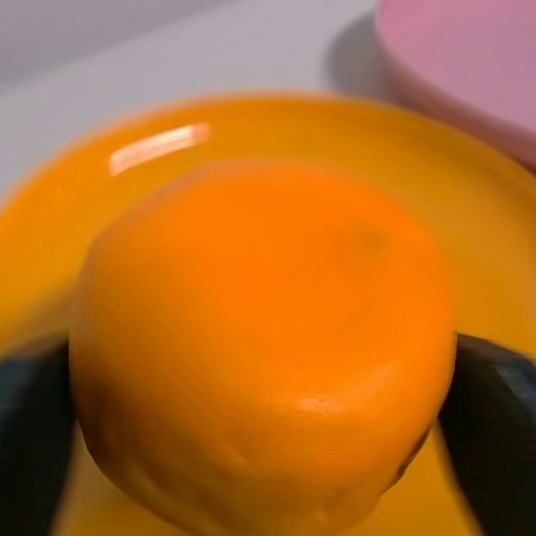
Prompt: Find the true width of the orange-yellow fruit. [mm] Answer in JSON.
Response: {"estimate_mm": 60}

Prompt: How far is the orange-yellow fruit from where the picture was taken? [mm] Answer in JSON.
Response: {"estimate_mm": 68}

